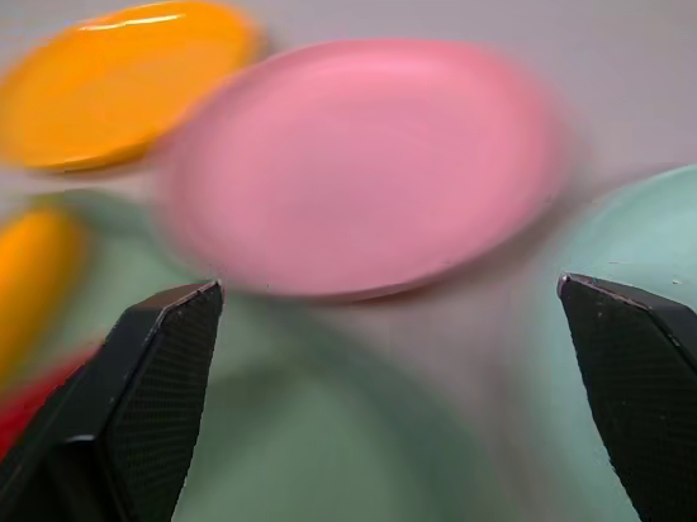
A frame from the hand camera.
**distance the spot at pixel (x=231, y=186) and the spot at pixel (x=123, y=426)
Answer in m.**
0.214 m

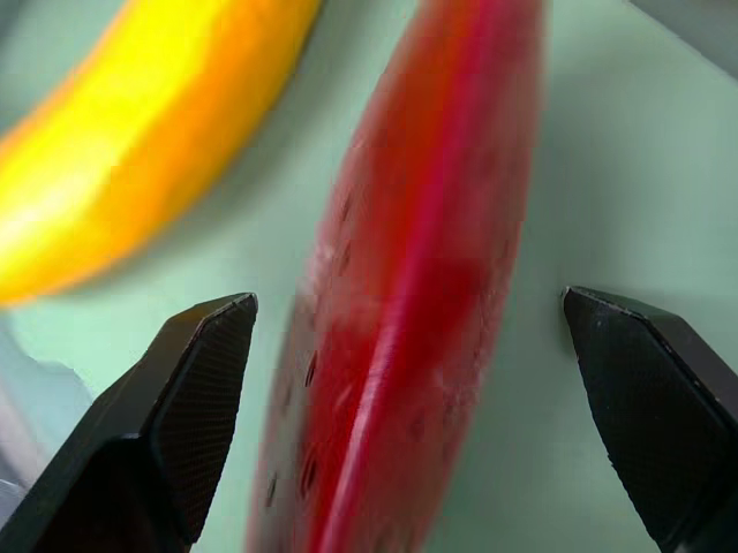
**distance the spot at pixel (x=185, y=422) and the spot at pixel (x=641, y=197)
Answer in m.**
0.106 m

